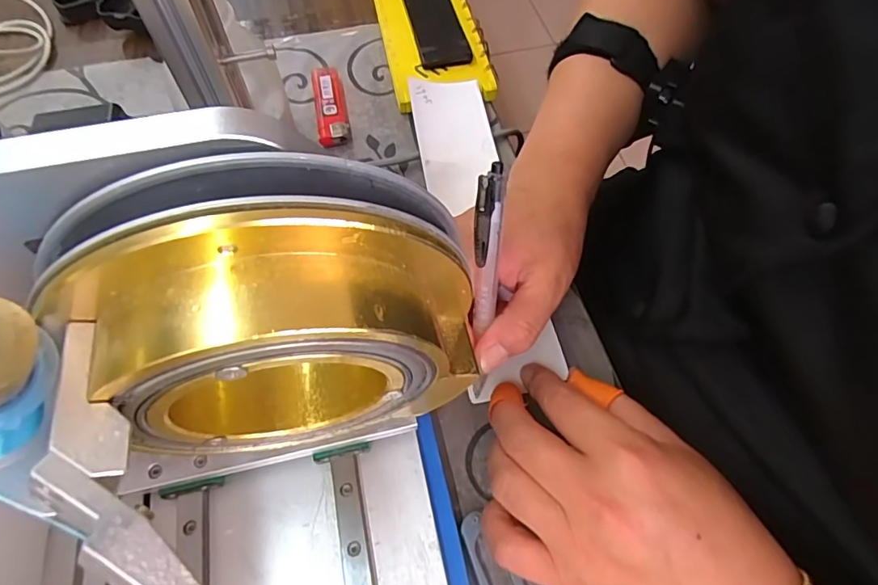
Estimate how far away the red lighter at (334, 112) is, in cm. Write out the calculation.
Edges: (326, 67), (336, 147)
True size ~ 6.5 cm
Size in pixels = sqrt((336 - 326)**2 + (147 - 67)**2) = 81 px
Focal length ~ 520 px
Depth = focal length * true size / size in pixels = 520 * 6.5 / 81 = 41.7 cm
